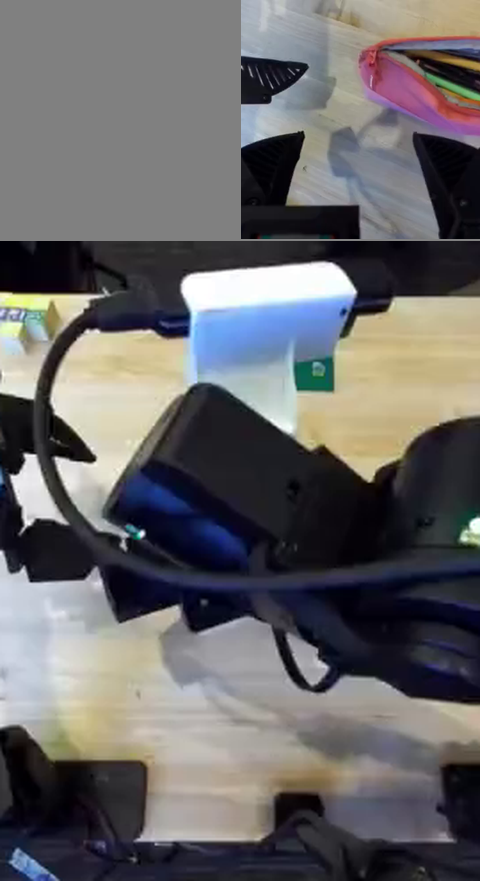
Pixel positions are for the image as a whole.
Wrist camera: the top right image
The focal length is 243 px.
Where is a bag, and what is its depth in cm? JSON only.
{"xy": [439, 99], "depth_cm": 26.0}
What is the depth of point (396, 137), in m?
0.341
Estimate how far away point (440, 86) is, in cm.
29.3
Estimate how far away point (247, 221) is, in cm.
9.8
